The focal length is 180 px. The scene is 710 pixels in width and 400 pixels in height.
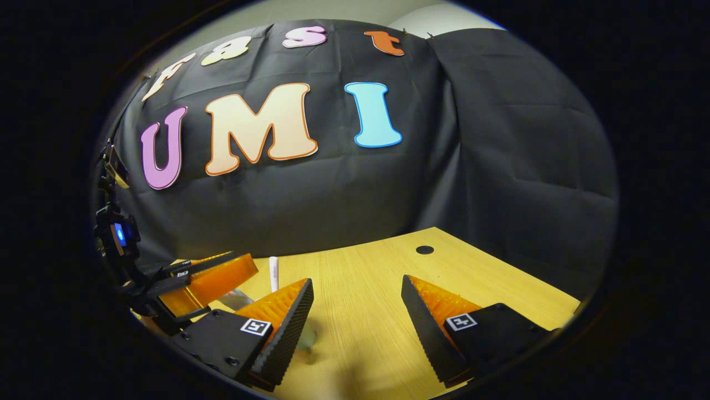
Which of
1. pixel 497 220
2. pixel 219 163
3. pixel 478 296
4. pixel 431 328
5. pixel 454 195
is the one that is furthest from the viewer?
pixel 454 195

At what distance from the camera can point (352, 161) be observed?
0.52 m

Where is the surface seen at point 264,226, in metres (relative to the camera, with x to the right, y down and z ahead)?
(-0.281, 0.078, 0.493)

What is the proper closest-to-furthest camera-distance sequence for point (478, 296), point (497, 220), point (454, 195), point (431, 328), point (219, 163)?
1. point (431, 328)
2. point (478, 296)
3. point (219, 163)
4. point (497, 220)
5. point (454, 195)

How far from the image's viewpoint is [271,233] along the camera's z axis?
504 millimetres

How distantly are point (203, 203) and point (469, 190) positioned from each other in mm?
978

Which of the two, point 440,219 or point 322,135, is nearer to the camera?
point 322,135

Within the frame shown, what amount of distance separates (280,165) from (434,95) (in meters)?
0.66

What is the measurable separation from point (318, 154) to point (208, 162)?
356 millimetres

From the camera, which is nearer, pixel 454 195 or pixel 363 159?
pixel 363 159

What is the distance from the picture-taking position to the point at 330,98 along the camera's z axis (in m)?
0.46

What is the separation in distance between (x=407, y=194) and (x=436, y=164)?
0.18m

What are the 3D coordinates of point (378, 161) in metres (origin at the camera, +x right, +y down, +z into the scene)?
(0.070, -0.155, 0.545)

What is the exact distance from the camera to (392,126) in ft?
1.74

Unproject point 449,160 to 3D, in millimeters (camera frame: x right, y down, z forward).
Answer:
(372, -201, 620)

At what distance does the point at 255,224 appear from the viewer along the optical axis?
1.585 feet

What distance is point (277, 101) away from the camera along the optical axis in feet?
1.36

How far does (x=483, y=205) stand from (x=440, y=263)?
1.223ft

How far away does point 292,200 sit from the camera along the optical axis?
499 mm

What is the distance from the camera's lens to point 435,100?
1.785 feet

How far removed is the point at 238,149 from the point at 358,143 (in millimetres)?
368

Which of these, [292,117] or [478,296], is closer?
[478,296]

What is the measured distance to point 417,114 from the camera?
0.54m
